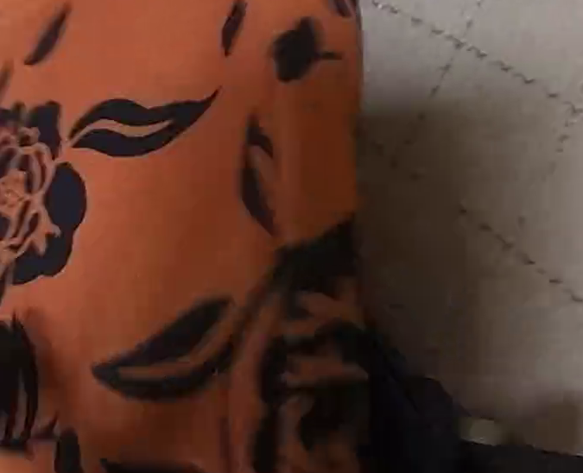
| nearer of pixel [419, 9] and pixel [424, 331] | pixel [424, 331] |
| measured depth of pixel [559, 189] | 124 mm |
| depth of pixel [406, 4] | 155 mm |
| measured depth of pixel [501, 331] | 124 mm |
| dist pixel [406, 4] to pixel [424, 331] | 99 mm |
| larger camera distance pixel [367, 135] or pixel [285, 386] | pixel [367, 135] |
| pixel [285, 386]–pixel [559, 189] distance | 86 mm |
